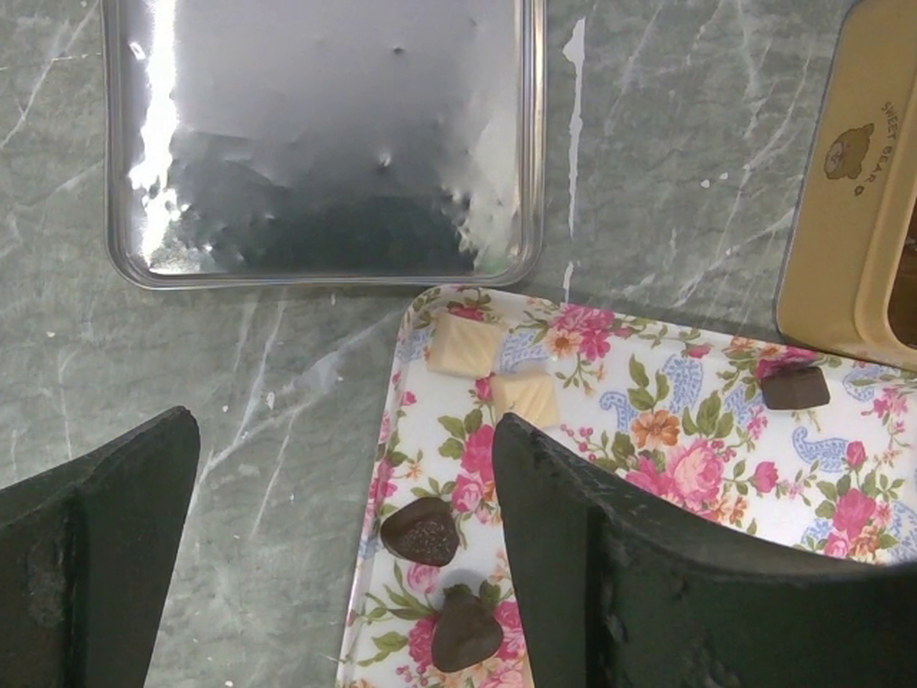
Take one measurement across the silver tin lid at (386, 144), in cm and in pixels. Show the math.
Physical size ≈ 18.9 cm
Opposite edges: (108, 144), (539, 144)
Size in the image = 539 - 108 = 431 px
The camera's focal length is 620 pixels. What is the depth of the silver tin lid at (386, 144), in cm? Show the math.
Distance from the camera = focal length × physical size / size in the image = 620 × 18.9 / 431 = 27.2 cm
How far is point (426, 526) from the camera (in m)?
0.268
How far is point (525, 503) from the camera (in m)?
0.118
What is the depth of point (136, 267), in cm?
26.0
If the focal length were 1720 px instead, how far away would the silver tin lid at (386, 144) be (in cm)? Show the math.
Distance from the camera = focal length × physical size / size in the image = 1720 × 18.9 / 431 = 75.4 cm
